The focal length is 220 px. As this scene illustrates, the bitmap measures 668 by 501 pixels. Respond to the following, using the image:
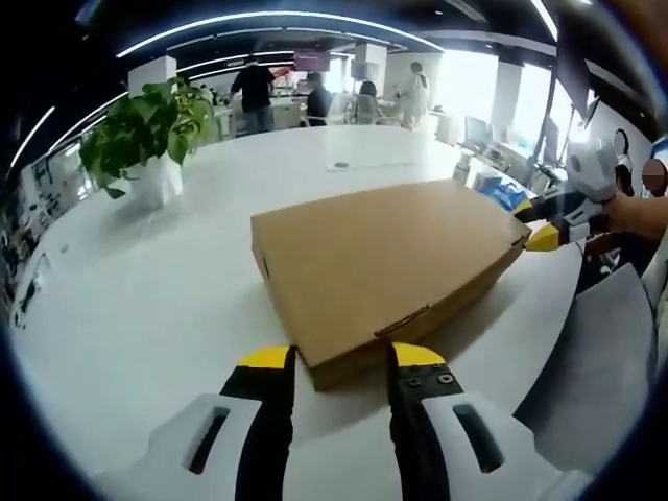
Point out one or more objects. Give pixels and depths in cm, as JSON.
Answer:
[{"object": "flat brown cardboard shoe box", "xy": [381, 266], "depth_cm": 14.6}, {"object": "white pot", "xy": [159, 183], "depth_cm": 35.3}, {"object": "round white table", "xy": [158, 282], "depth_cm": 23.3}]

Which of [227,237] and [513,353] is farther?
[227,237]

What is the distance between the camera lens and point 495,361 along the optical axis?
17.7cm

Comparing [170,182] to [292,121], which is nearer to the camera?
[170,182]

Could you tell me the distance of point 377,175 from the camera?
512mm

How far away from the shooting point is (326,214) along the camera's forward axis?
0.617ft

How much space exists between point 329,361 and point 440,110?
5.499 metres

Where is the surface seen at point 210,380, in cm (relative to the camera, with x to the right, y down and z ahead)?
(-12.6, 12.7, 15.5)

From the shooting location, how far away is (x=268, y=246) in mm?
158

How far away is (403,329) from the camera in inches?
4.65

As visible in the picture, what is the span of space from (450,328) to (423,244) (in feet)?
0.392

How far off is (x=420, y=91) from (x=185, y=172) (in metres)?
3.596

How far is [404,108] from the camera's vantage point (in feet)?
9.864

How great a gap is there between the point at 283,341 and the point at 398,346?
0.135m

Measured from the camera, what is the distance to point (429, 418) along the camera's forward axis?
0.048m

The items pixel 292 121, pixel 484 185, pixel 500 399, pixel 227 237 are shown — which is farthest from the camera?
pixel 292 121

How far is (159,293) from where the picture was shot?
219 mm

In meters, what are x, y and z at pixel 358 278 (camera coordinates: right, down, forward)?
(0.010, 0.019, 0.137)
